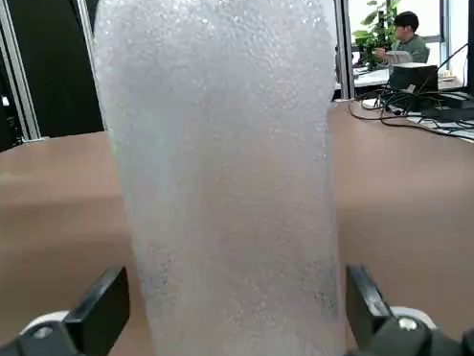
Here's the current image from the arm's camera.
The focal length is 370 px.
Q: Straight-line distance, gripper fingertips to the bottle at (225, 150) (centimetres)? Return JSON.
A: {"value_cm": 6.7}
